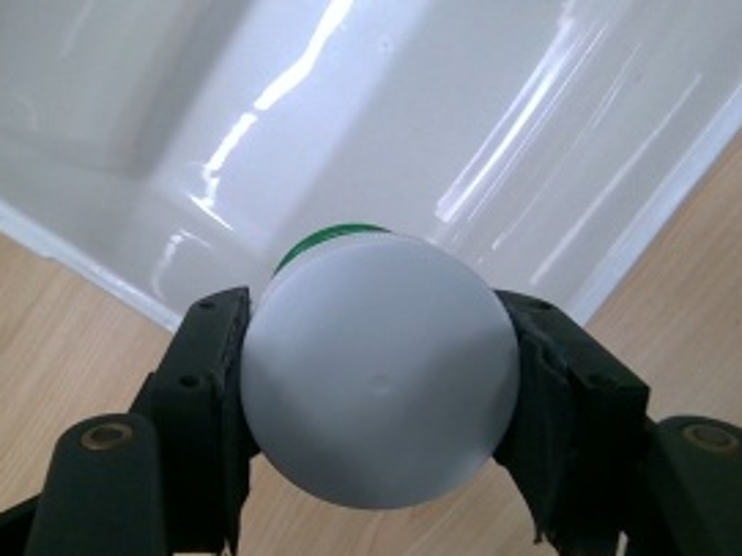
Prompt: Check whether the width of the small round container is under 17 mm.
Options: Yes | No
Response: No

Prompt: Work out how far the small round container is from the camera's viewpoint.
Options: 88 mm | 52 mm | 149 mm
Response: 88 mm

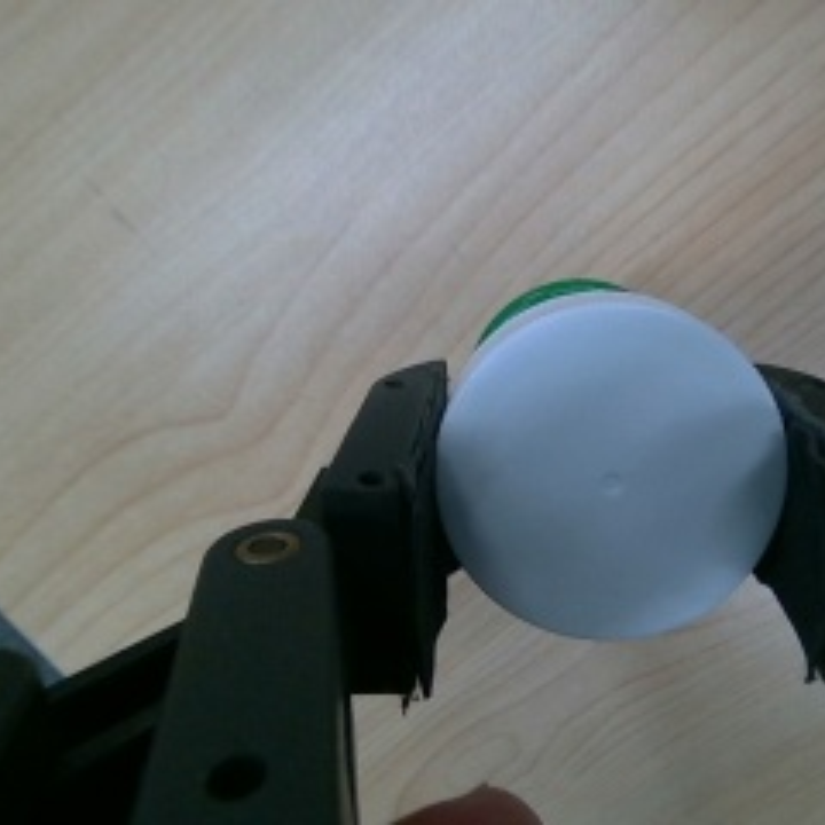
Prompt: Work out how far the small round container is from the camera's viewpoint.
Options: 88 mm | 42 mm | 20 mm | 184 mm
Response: 88 mm

